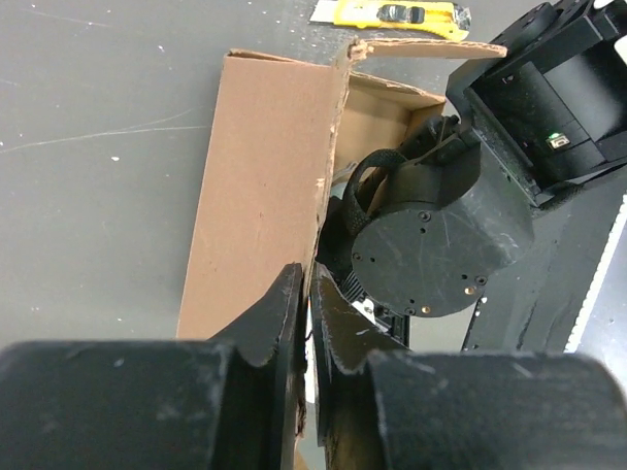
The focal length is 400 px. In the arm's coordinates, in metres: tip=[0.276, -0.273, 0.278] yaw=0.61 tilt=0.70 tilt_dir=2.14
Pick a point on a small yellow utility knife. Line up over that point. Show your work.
Small yellow utility knife: pixel (447, 21)
Going straight down, the gripper lands at: (299, 199)
Gap right in the image ~ 0.142 m
Gap up in the image ~ 0.169 m
Image right, in the arm's axes = (cos(yaw), sin(yaw)) = (cos(0.61), sin(0.61)) = (0.820, 0.573)
Image up, in the arm's axes = (-sin(yaw), cos(yaw)) = (-0.573, 0.820)
Move = gap right * image right + gap up * image up = 0.142 * (0.820, 0.573) + 0.169 * (-0.573, 0.820) = (0.020, 0.220) m
New position = tip + move = (0.276, -0.273) + (0.020, 0.220) = (0.296, -0.053) m
Distance to move = sqrt(0.020**2 + 0.220**2) = 0.221 m
Lined up before the move (within 0.02 m)? 0.221 >= 0.02, so no
